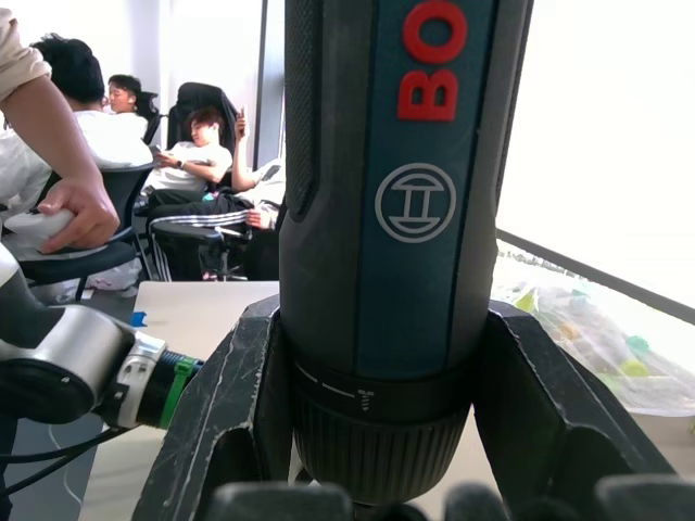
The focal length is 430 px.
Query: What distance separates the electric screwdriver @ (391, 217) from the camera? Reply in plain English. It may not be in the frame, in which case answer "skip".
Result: From the lens, the electric screwdriver @ (391, 217) is about 6.1 centimetres away.
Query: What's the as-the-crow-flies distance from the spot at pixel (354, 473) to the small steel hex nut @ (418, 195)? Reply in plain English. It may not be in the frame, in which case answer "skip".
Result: skip
